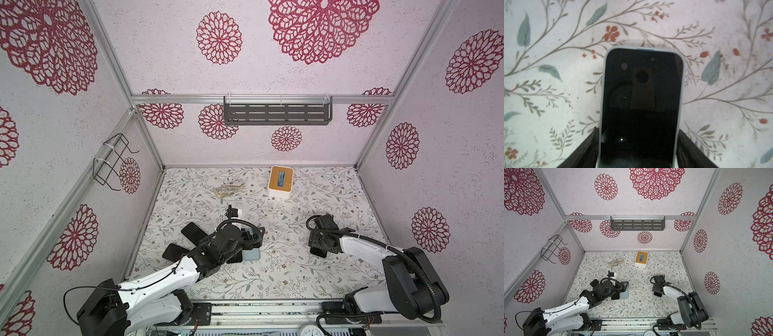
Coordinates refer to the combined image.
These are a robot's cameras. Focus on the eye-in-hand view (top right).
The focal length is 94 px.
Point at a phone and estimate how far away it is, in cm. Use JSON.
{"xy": [640, 89], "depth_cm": 8.5}
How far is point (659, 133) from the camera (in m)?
0.086
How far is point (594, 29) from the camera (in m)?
0.095
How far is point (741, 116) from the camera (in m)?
0.094
